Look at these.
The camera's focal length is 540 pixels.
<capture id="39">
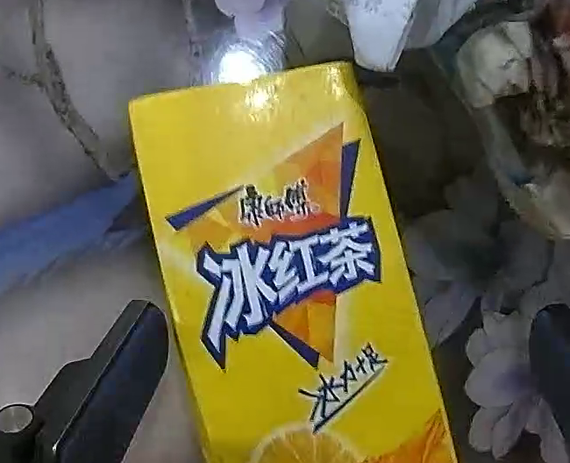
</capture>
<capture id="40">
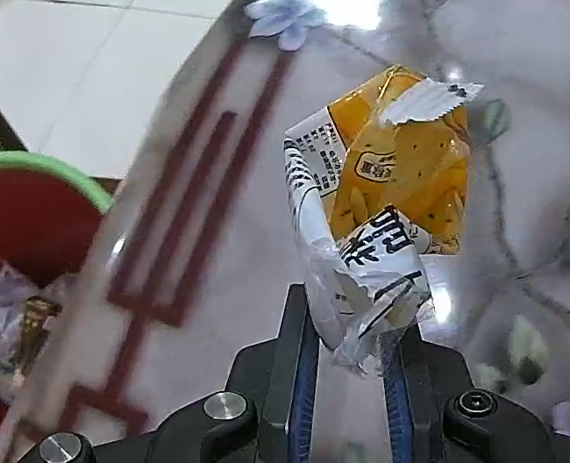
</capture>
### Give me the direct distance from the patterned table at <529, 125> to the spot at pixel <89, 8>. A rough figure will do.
About 148 centimetres.

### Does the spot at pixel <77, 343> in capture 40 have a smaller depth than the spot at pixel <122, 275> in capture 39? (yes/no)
No.

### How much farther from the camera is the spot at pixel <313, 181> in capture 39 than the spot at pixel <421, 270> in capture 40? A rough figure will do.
4 centimetres.

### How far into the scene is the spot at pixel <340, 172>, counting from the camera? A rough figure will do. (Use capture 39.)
About 14 centimetres.

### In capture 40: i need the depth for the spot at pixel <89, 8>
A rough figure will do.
About 143 centimetres.

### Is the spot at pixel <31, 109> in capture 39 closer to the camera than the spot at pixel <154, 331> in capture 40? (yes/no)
Yes.

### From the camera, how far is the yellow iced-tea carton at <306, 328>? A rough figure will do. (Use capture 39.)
About 13 centimetres.

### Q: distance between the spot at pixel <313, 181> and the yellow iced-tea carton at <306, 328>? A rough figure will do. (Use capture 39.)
About 4 centimetres.

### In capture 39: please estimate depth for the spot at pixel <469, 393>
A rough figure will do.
About 17 centimetres.

